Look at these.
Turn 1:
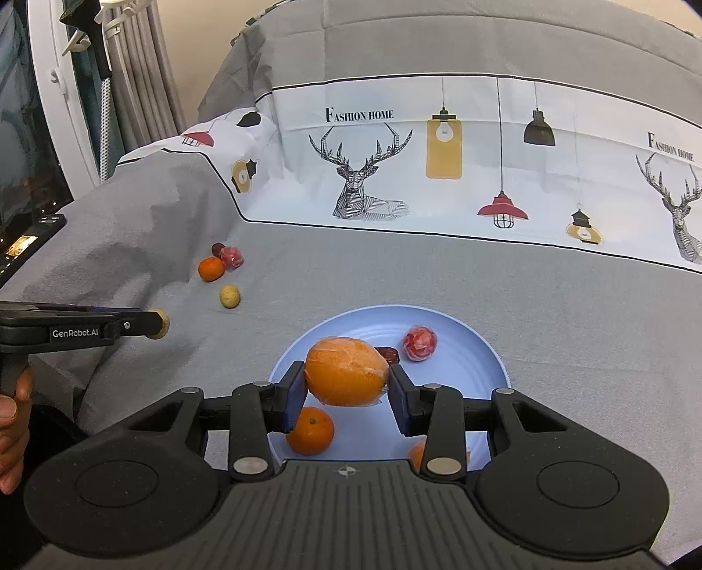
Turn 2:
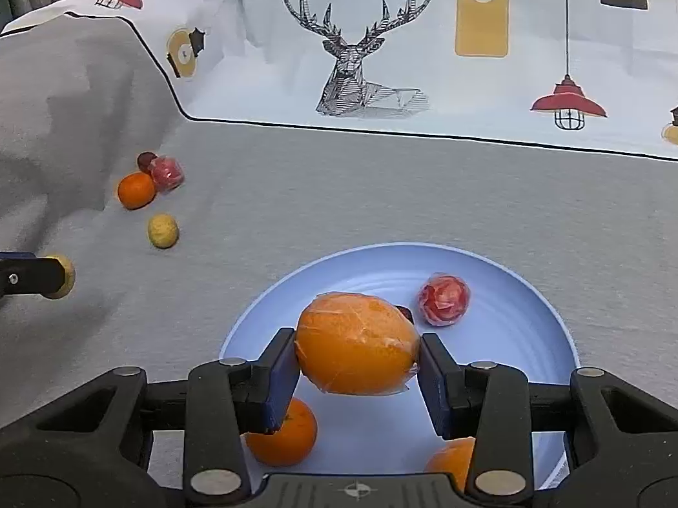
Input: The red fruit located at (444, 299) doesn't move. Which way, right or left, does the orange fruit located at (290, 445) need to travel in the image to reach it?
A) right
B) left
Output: A
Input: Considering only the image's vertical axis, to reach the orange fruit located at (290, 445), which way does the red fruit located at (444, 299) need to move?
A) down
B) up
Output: A
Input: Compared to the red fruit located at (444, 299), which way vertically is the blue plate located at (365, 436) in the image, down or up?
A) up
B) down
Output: B
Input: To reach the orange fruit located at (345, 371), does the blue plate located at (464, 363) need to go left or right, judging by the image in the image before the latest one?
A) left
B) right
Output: A
